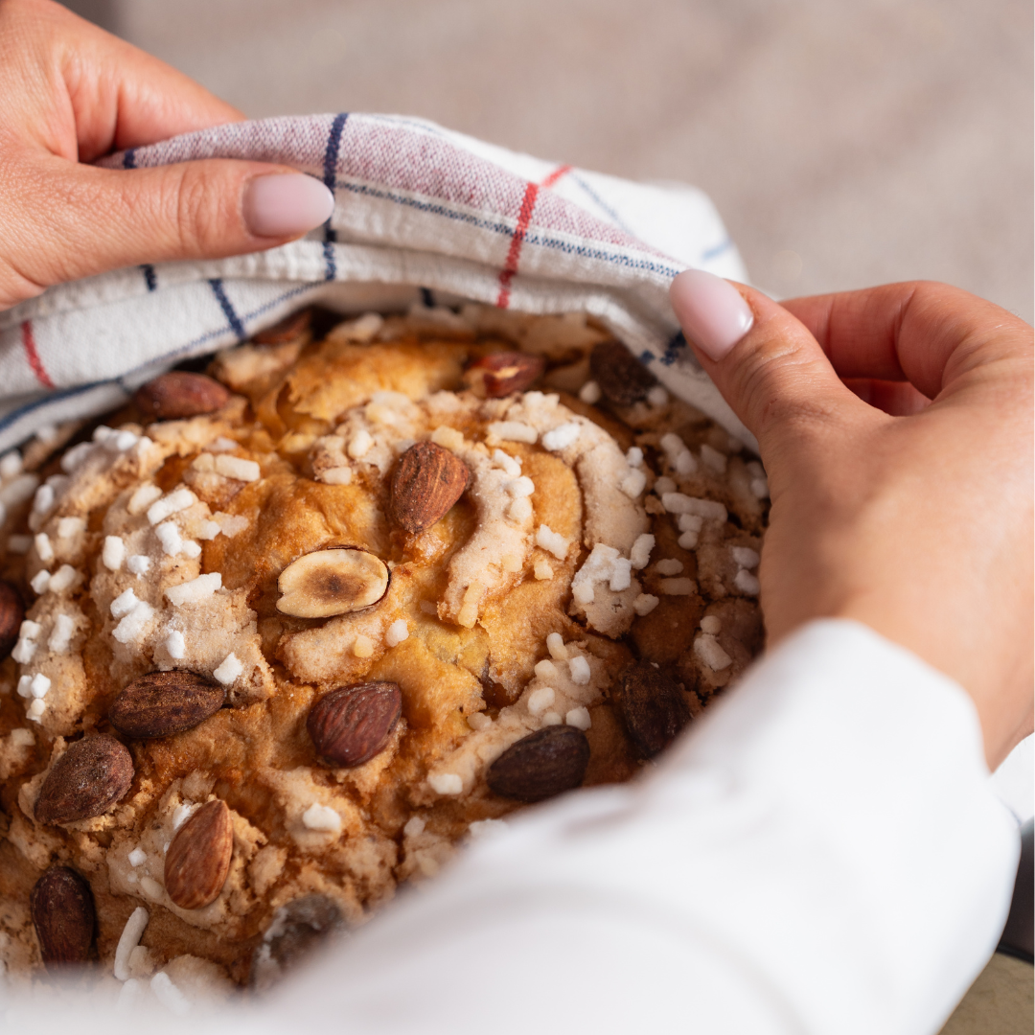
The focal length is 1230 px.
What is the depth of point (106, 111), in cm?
29.8
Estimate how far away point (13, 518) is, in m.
0.283
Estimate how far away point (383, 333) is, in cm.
28.6
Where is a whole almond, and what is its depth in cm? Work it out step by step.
Location: (165, 703)
Edges: (107, 717), (224, 690)
Apparent span = √((224 − 107)² + (717 − 690)²) = 120 px
Actual span ≈ 2.3 cm
Distance = focal length × actual span ÷ apparent span = 1230 × 2.3 ÷ 120 = 23.6 cm
